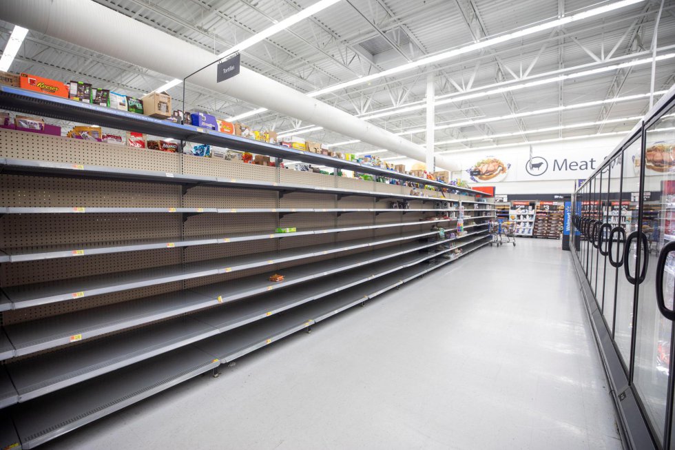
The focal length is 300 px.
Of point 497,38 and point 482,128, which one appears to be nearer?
point 497,38

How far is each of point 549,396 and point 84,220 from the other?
3982 mm

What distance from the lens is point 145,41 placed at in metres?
4.16

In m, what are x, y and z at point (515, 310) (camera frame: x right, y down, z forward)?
(2.64, 1.27, 4.43)

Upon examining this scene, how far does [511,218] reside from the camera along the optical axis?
1641 cm

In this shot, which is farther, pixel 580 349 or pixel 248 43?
pixel 248 43

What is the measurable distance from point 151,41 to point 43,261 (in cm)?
351

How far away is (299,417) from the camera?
2113 mm

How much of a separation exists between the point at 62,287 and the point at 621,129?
2046 cm

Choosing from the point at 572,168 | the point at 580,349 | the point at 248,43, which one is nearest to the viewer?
the point at 580,349

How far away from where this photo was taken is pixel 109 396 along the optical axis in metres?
2.05

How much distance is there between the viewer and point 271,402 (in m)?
2.27

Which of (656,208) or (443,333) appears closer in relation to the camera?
(656,208)

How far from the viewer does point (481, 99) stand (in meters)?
11.5

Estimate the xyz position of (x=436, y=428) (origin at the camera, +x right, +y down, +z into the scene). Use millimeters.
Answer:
(671, 1379, 2025)

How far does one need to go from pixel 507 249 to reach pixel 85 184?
1231 centimetres

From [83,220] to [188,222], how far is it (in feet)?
2.67

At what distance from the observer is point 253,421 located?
2.07 metres

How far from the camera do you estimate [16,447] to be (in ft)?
5.24

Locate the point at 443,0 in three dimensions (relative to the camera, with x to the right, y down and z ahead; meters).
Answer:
(2.07, -4.40, 5.85)

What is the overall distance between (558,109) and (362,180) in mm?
9004

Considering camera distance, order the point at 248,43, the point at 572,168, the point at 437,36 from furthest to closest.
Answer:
the point at 572,168, the point at 437,36, the point at 248,43

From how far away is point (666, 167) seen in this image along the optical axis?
1.98 metres
